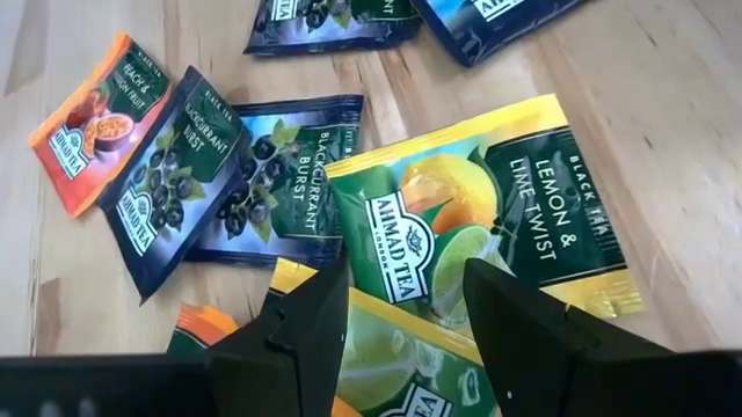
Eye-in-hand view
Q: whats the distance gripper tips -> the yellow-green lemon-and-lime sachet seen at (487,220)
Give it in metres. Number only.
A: 0.026
